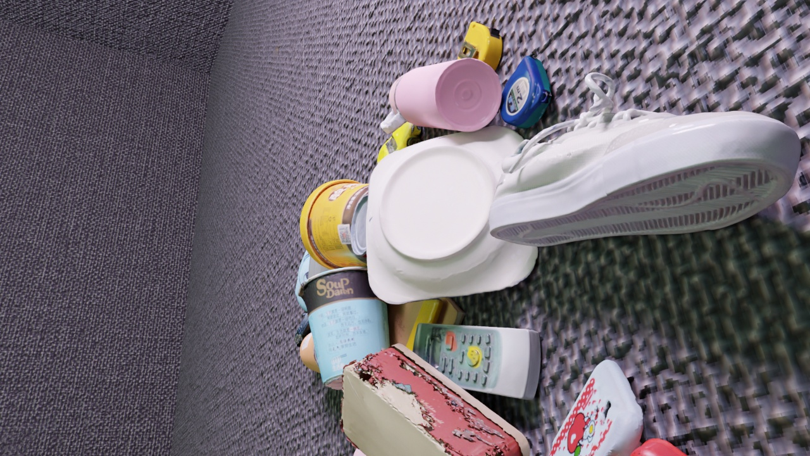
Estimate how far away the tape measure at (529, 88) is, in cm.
51.9
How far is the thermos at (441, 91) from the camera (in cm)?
61.2
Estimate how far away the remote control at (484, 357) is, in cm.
50.9
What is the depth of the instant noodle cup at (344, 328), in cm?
68.3
